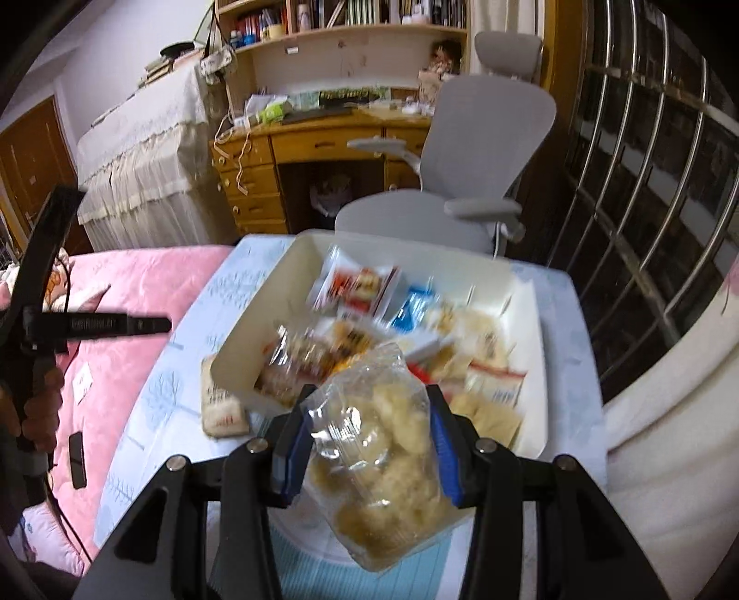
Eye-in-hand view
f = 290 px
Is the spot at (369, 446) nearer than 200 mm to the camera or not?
yep

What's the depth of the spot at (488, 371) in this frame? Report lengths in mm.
263

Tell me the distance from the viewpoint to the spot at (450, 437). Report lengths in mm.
84

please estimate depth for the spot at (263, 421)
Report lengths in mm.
297

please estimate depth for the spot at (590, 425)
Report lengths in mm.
265

